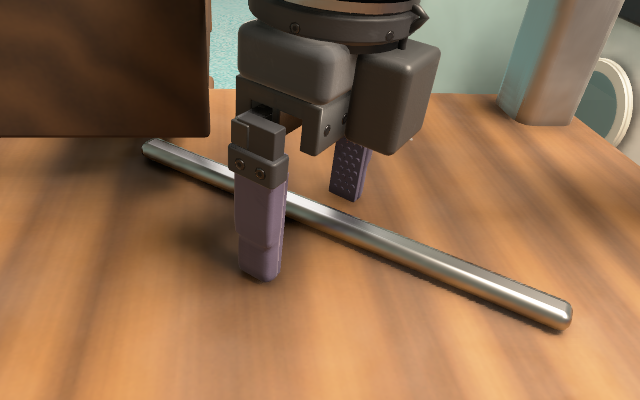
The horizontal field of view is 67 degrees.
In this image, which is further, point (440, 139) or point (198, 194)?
point (440, 139)

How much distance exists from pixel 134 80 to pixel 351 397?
0.551ft

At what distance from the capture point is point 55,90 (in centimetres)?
22.2

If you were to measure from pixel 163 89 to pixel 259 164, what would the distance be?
0.087 metres

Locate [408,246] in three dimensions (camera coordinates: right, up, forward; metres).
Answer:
(0.042, -0.022, 0.227)

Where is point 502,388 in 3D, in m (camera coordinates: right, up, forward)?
(0.068, -0.071, 0.181)

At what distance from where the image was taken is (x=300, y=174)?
0.287 metres

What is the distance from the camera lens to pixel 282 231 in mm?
203

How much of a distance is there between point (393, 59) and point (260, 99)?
1.96 inches

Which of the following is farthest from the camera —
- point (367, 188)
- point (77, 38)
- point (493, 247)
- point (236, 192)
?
point (367, 188)

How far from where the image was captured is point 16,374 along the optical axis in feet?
0.549

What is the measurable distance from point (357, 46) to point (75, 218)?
0.532ft

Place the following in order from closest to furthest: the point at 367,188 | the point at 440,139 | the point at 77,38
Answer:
the point at 77,38, the point at 367,188, the point at 440,139

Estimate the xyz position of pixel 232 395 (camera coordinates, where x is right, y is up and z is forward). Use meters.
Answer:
(-0.030, -0.068, 0.169)

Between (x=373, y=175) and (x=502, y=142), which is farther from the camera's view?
(x=502, y=142)

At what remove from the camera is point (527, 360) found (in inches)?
7.59

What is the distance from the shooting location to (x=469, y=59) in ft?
8.046

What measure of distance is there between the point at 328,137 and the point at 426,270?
0.275 ft

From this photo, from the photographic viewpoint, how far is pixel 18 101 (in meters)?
0.222

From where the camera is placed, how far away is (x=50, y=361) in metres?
0.173

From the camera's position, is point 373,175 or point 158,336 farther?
point 373,175

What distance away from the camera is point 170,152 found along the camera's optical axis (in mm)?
275
